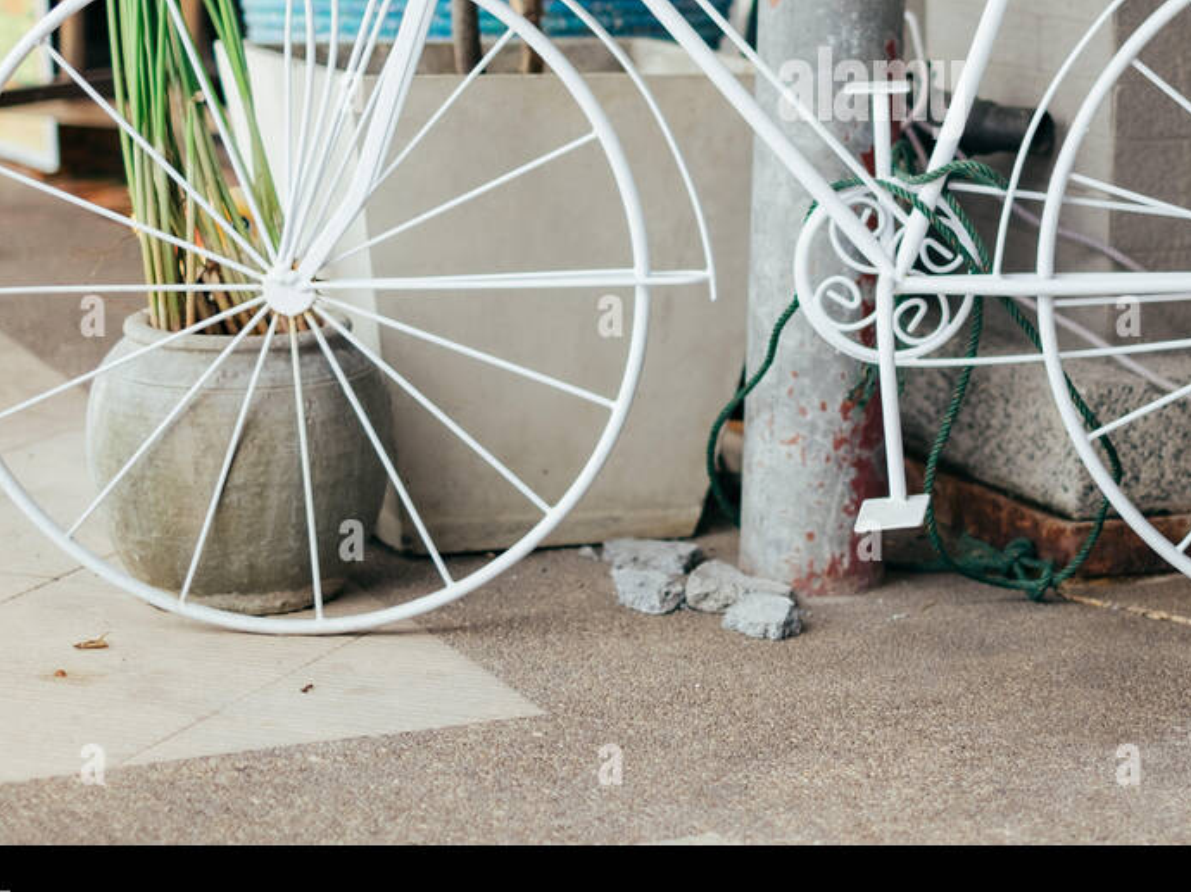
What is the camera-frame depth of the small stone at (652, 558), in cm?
348.0
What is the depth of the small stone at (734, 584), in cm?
335.2
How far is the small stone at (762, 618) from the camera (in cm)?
324.8
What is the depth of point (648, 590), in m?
3.340
